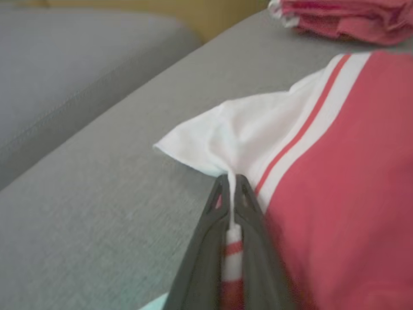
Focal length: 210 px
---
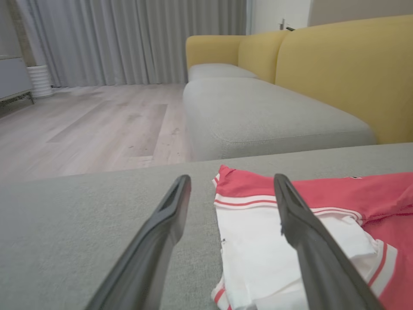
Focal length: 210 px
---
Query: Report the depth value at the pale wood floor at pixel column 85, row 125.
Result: 1.763 m
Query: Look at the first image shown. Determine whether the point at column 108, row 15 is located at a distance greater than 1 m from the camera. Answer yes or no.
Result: No
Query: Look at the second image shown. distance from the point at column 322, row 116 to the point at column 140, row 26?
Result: 3.289 m
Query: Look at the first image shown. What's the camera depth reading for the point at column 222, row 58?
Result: 0.271 m
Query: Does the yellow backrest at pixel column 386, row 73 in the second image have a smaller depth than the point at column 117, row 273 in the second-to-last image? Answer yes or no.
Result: No
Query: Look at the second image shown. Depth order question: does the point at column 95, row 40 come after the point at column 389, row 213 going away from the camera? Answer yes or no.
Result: Yes
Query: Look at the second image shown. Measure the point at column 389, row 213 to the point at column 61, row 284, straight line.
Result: 0.327 m
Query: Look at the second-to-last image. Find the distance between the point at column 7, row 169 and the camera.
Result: 0.310 m
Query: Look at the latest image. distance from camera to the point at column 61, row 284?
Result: 0.184 m
